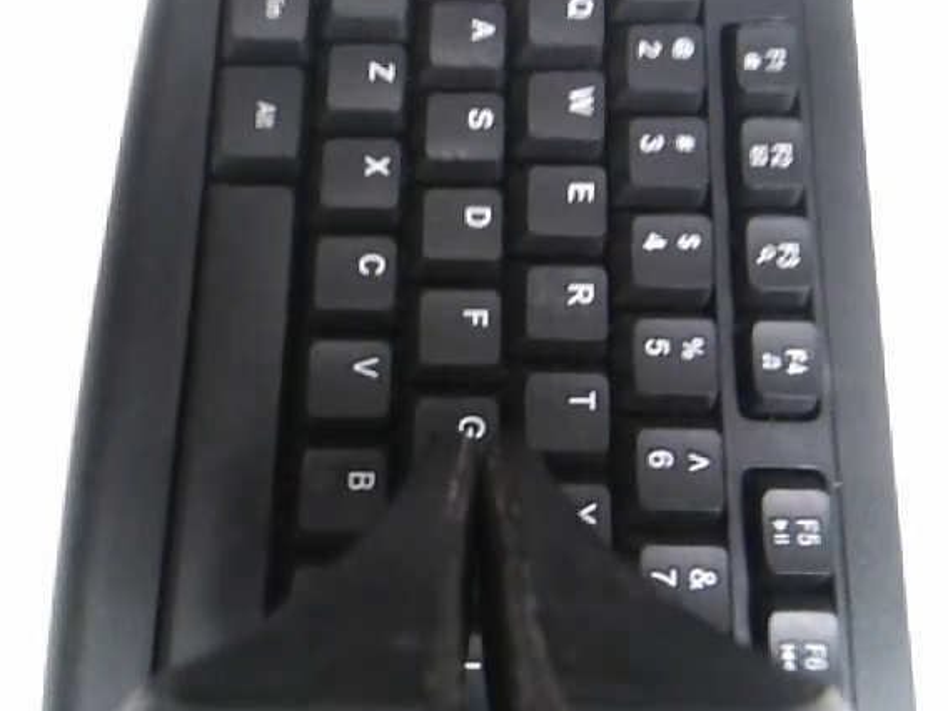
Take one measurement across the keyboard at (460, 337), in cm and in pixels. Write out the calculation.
Real size: about 14.3 cm
Edge pixels: (92, 337), (878, 337)
Apparent size = 878 - 92 = 786 px
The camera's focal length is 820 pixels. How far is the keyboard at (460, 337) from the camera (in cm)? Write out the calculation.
Distance from the camera = focal length * real size / apparent size = 820 * 14.3 / 786 = 14.9 cm
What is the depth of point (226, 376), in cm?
14.5
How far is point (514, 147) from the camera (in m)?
0.155
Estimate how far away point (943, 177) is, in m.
0.175
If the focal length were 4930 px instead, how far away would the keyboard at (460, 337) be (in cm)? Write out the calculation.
Distance from the camera = focal length * real size / apparent size = 4930 * 14.3 / 786 = 89.7 cm
